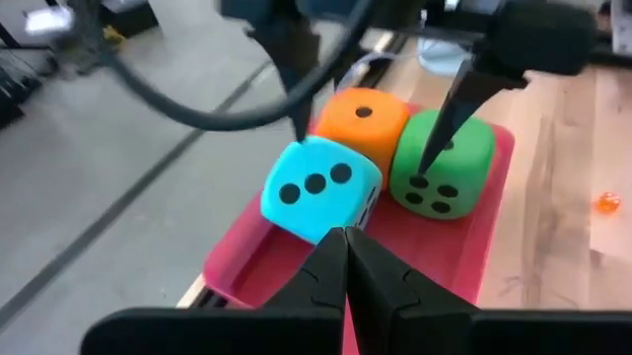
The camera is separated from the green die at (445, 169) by 27.4 cm.
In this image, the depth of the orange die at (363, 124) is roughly 30.7 cm.
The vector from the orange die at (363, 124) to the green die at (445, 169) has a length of 8.4 cm.
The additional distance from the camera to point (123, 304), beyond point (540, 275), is 89.3 cm.
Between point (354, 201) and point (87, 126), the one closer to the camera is point (354, 201).
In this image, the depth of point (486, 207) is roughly 30.5 cm.
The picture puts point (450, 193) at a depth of 28.6 cm.
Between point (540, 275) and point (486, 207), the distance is 7.2 cm.
